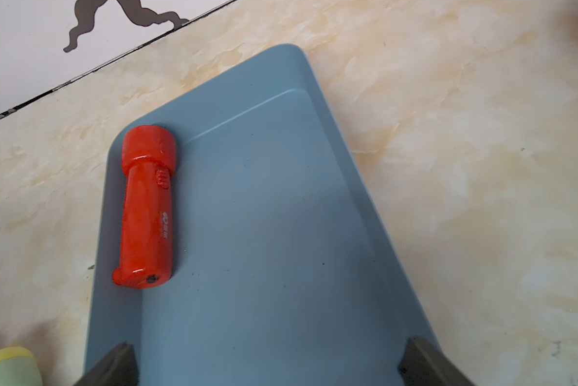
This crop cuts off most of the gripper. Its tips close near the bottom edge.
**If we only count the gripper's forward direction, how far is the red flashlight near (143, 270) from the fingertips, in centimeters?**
11.3 centimeters

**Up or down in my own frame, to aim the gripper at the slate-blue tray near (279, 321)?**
Down

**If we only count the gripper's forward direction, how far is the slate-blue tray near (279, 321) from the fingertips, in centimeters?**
8.0 centimeters

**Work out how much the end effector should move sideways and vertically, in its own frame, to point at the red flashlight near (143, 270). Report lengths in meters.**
Left by 0.090 meters, then down by 0.069 meters

